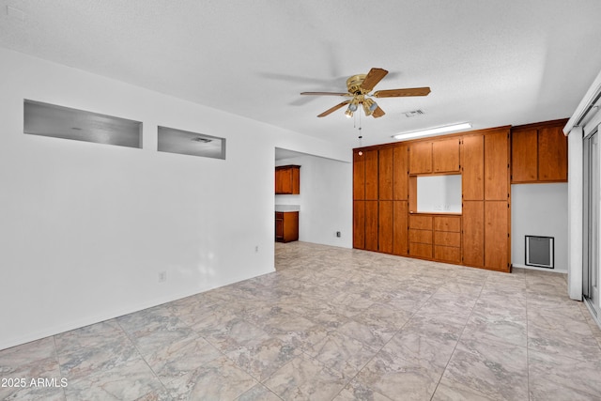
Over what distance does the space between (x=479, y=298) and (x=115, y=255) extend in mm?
4512

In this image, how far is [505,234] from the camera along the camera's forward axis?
4.72m

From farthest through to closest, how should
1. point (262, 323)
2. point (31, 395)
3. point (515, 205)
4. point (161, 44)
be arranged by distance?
point (515, 205) → point (262, 323) → point (161, 44) → point (31, 395)

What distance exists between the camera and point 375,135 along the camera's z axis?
541cm

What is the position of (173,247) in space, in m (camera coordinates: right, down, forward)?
(-1.65, 0.61, 3.41)

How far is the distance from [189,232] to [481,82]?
3.97 m

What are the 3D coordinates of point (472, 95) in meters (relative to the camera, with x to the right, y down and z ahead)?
(2.15, -1.31, 3.29)

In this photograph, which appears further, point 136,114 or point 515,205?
point 515,205

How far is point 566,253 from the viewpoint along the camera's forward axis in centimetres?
460

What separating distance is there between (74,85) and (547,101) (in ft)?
18.5

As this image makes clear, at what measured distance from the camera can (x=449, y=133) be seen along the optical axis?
5152mm

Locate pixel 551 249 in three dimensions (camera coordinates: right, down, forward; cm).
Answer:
(450, 88, 472)

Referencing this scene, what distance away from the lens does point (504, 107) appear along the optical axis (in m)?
3.72

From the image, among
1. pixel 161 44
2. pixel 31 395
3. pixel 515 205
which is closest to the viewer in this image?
pixel 31 395

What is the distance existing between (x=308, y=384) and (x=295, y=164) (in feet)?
22.2

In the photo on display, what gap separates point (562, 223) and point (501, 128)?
1.99 meters

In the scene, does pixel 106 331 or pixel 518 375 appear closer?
pixel 518 375

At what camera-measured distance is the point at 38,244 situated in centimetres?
246

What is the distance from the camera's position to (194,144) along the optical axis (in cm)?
559

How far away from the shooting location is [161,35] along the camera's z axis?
213 cm

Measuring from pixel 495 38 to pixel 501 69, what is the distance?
2.07 ft

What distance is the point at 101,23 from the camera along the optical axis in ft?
6.49

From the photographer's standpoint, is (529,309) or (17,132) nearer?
(17,132)
